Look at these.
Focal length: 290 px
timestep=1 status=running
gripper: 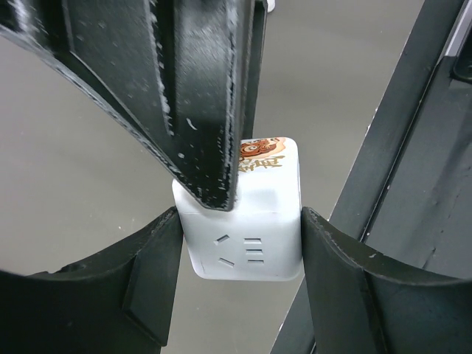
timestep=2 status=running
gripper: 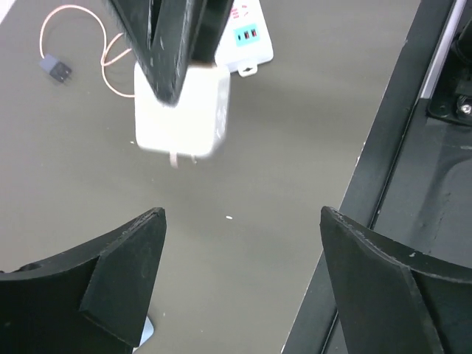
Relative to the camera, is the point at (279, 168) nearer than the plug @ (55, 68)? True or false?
True

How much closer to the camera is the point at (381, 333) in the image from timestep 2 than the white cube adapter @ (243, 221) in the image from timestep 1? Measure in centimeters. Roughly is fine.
4 cm

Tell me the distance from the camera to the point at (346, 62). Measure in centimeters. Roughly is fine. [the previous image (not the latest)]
32 cm

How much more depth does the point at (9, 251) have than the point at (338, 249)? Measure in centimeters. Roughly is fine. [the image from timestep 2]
30 cm

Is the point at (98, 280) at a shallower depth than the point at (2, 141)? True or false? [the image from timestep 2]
True

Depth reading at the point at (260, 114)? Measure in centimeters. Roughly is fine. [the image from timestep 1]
34 cm

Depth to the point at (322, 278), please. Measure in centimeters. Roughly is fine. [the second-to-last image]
10 cm

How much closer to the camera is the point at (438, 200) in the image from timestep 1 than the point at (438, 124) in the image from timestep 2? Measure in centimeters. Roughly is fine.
5 cm

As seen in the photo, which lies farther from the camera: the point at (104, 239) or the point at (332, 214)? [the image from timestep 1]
The point at (104, 239)

